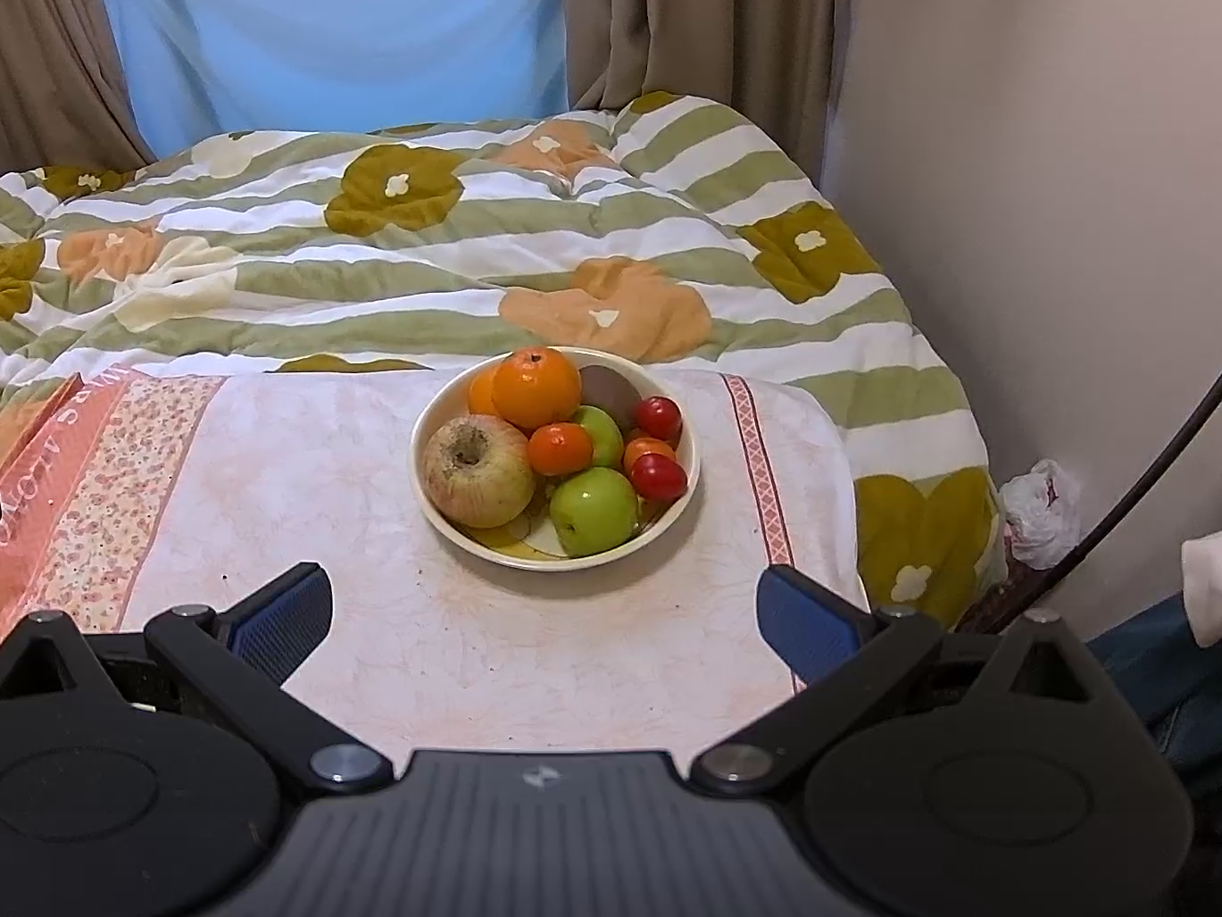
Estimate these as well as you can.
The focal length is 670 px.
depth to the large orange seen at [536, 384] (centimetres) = 41.8
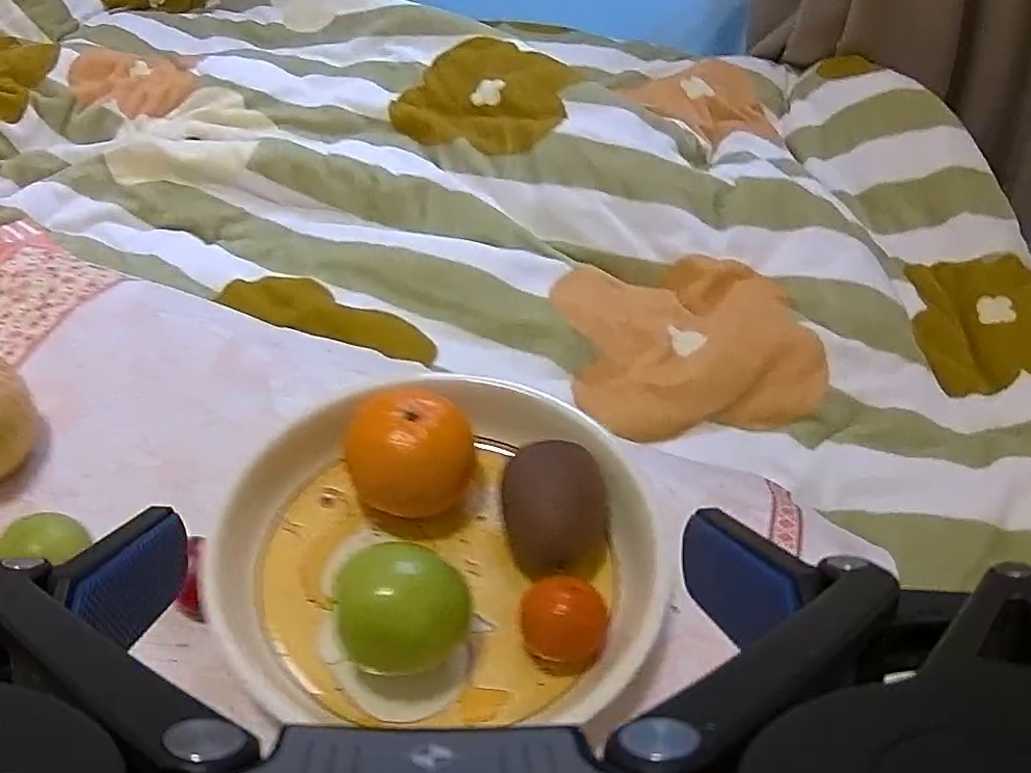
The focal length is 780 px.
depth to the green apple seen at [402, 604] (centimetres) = 27.7
